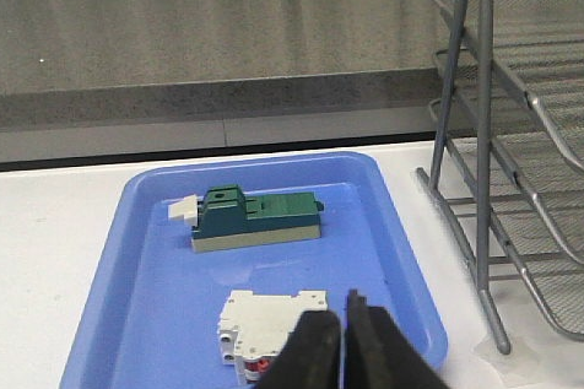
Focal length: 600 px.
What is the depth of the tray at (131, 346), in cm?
47.1
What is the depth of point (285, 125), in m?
0.711
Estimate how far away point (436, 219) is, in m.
0.595
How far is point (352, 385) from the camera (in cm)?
10.4
